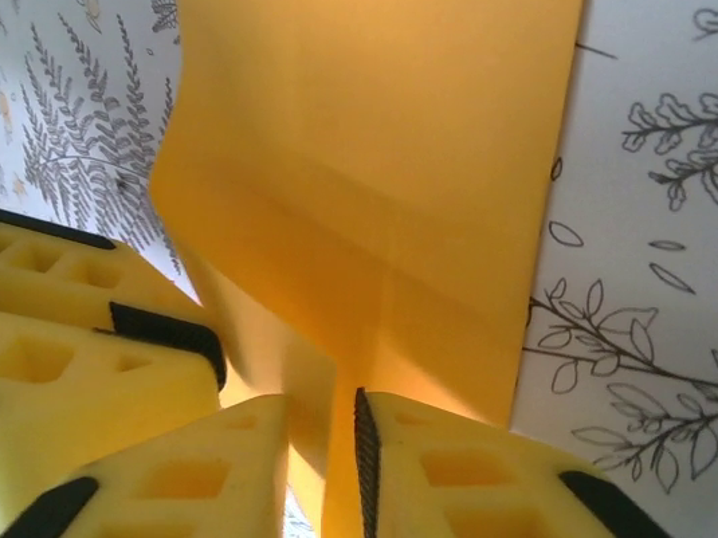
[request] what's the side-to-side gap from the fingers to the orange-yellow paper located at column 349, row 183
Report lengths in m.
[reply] right 0.005 m
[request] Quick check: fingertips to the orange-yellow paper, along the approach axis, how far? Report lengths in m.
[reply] ~0.026 m
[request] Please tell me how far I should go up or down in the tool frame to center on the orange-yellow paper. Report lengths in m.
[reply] up 0.034 m
